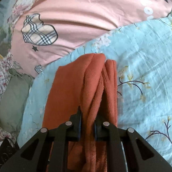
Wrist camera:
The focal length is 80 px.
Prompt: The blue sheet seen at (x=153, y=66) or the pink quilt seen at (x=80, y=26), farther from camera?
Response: The pink quilt, by depth.

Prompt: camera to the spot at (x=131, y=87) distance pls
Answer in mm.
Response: 119mm.

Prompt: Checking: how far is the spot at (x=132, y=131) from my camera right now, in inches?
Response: The spot at (x=132, y=131) sits about 2.4in away.

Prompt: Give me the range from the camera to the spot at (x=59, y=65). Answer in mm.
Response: The spot at (x=59, y=65) sits about 345mm away.

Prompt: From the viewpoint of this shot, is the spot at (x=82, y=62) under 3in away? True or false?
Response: False

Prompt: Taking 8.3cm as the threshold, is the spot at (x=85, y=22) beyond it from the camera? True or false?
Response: True

